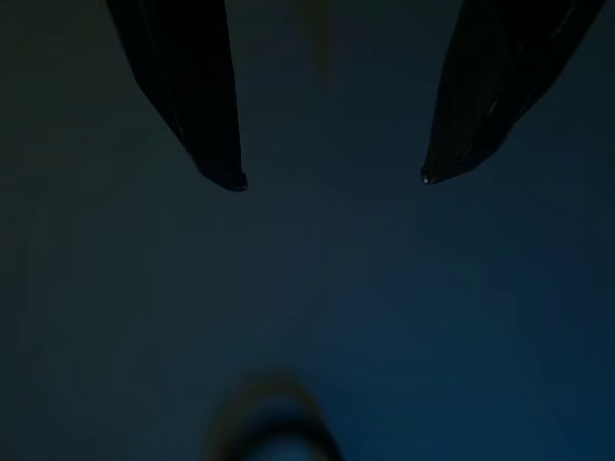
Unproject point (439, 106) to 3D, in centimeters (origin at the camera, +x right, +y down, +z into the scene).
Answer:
(3.1, -2.9, 10.2)

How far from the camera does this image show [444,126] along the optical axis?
9.8 centimetres

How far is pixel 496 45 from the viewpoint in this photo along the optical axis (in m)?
0.073

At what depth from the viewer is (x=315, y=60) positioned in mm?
131

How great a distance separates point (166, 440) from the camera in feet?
0.416

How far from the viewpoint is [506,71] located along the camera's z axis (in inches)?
2.76

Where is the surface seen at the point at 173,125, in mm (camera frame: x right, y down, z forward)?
(-24, -19, 79)

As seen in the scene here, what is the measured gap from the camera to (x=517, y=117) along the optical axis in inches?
3.08

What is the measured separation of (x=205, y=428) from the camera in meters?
0.130

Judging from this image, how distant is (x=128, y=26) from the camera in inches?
2.55

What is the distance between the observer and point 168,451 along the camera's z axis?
0.415 ft
